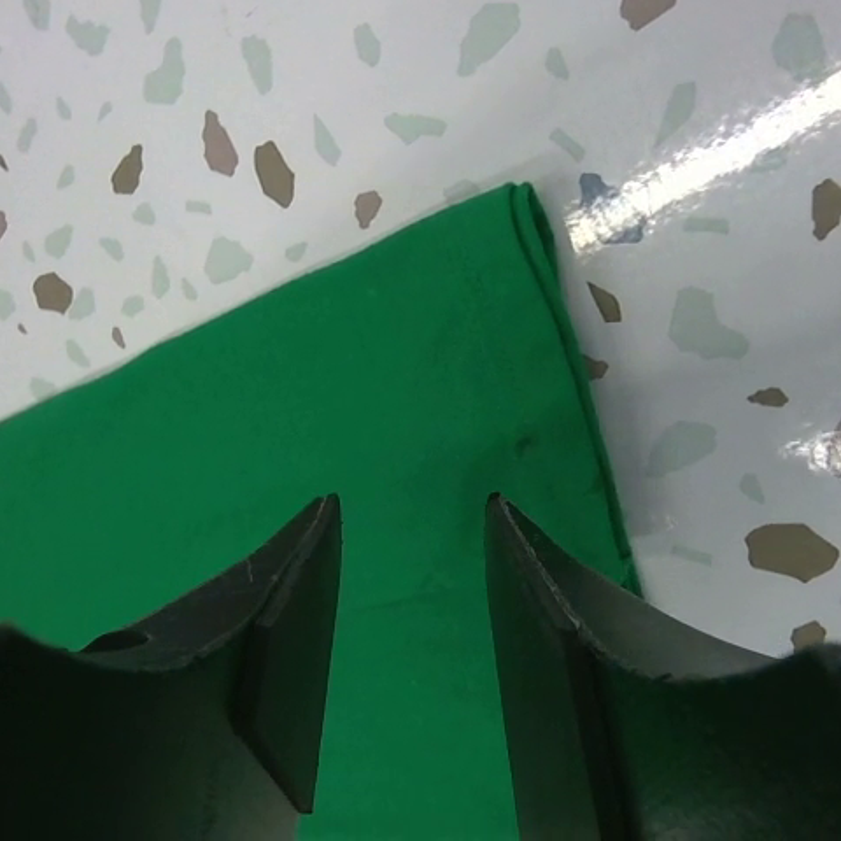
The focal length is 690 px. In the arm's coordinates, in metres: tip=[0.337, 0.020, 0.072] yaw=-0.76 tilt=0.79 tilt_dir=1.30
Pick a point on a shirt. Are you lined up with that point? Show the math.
Shirt: pixel (281, 403)
Where the gripper would land, going straight down: (498, 456)
Gap right in the image: about -0.075 m
Gap up in the image: about 0.010 m
Image right, in the arm's axes = (cos(yaw), sin(yaw)) = (cos(-0.76), sin(-0.76)) = (0.725, -0.689)
Image up, in the arm's axes = (-sin(yaw), cos(yaw)) = (0.689, 0.725)
Move = gap right * image right + gap up * image up = -0.075 * (0.725, -0.689) + 0.010 * (0.689, 0.725) = (-0.047, 0.059) m
New position = tip + move = (0.337, 0.020) + (-0.047, 0.059) = (0.290, 0.079) m
Distance to move = sqrt((-0.047)^2 + 0.059^2) = 0.075 m
Lined up (within 0.02 m)? 0.075 >= 0.02, so no
